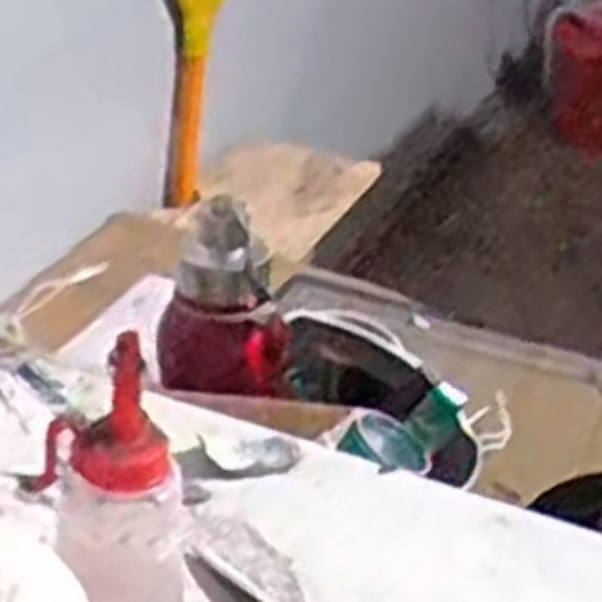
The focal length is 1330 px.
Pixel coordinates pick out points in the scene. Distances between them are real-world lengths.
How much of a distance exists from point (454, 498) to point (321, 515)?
0.07 m

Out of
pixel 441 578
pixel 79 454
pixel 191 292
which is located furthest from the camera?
pixel 191 292

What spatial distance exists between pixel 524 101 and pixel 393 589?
187.8 centimetres

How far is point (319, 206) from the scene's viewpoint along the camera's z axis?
1.48 meters

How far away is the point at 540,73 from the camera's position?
2339mm

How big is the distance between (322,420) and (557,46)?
5.414 feet

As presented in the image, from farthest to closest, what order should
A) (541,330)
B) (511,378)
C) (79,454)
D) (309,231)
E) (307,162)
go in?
(541,330) > (307,162) > (309,231) > (511,378) > (79,454)

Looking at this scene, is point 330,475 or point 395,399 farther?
point 395,399

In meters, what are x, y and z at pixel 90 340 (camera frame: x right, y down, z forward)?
(-0.193, 0.037, 1.249)

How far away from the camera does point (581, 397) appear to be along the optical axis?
1.09m

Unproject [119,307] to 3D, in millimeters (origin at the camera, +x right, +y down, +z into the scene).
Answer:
(-168, 7, 1256)

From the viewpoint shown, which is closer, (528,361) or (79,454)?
(79,454)

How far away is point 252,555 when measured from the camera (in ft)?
1.95

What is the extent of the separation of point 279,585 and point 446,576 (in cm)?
7.8

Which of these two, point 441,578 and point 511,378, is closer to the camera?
point 441,578

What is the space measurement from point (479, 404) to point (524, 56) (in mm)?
1315

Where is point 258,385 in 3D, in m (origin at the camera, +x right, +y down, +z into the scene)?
(-0.026, 0.052, 0.814)

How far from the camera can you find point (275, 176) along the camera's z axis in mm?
1568

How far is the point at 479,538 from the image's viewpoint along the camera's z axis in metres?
0.62

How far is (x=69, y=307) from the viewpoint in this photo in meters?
1.25

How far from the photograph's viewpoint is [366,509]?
2.069ft

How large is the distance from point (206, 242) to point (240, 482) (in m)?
0.20

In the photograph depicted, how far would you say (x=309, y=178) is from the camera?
1.60m
